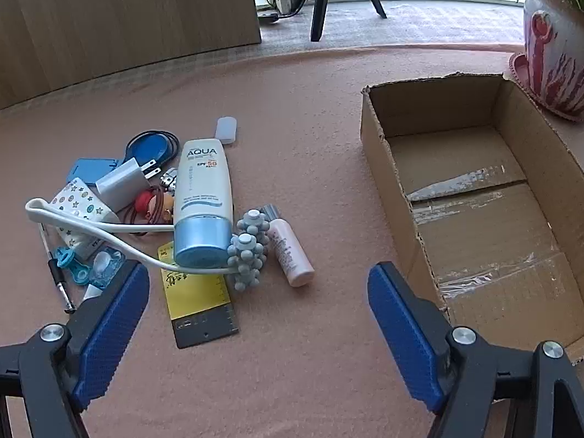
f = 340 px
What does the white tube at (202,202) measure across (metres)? I'd say 0.05 metres.
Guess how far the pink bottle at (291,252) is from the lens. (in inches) Around 10 inches.
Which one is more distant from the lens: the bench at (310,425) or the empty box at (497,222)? It's the empty box.
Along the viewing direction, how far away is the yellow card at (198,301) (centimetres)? Its depth is about 25 centimetres.
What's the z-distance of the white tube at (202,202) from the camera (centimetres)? The camera is 25 centimetres from the white tube at (202,202).
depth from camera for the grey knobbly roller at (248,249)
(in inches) Around 9 inches.
